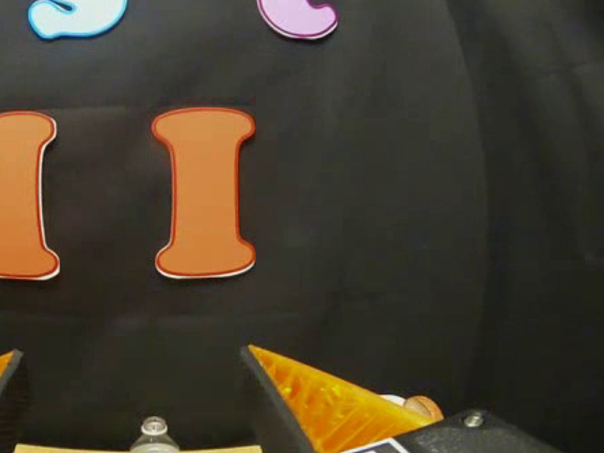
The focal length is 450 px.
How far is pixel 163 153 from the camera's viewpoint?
65.3 cm

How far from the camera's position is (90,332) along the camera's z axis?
628 millimetres

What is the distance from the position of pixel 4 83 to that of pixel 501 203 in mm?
979

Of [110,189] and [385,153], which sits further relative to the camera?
[385,153]

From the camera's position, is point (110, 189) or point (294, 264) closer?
point (110, 189)

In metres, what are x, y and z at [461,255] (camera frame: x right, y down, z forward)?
(0.331, 0.074, 0.837)

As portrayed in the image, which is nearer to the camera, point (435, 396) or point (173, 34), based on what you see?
point (173, 34)

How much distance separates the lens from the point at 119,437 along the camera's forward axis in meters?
0.655

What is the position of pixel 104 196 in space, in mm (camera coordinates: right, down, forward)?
(-306, -50, 623)

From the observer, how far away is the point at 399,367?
806 millimetres

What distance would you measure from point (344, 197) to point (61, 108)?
0.510 metres

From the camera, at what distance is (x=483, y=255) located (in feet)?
2.809

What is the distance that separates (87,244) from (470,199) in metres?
0.724

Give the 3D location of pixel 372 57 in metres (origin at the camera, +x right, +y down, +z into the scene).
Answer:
(0.159, -0.353, 0.786)

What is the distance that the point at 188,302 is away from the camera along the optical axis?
676 mm

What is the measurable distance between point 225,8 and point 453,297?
761 millimetres

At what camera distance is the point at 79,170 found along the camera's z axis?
60.7cm

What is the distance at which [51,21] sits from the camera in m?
0.580

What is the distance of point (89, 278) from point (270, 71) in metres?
0.502

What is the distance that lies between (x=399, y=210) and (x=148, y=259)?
45.0cm

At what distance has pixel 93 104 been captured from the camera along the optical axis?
61.1 centimetres
